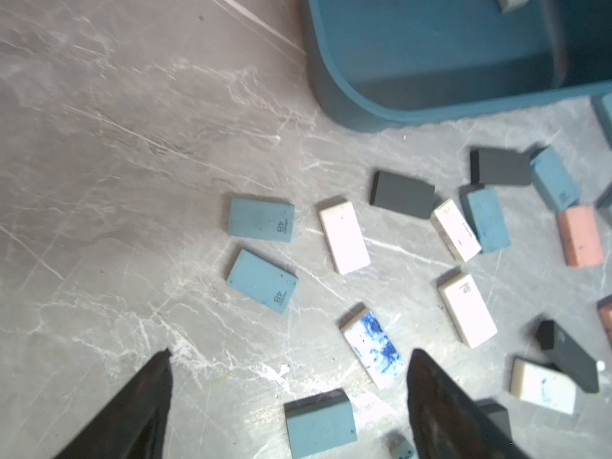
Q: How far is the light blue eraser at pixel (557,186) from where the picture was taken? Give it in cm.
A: 24.7
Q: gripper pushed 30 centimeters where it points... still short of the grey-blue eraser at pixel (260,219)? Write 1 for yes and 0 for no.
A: 0
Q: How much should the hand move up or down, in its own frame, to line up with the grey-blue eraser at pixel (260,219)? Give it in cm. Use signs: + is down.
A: 2.6
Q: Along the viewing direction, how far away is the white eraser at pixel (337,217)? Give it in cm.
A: 22.1
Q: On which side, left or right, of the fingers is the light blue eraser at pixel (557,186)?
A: right
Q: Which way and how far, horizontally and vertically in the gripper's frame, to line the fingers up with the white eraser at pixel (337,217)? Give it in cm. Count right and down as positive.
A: (3.2, 2.8)
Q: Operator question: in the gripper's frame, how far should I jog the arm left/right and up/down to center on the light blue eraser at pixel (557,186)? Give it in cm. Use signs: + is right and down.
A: (21.0, 2.1)
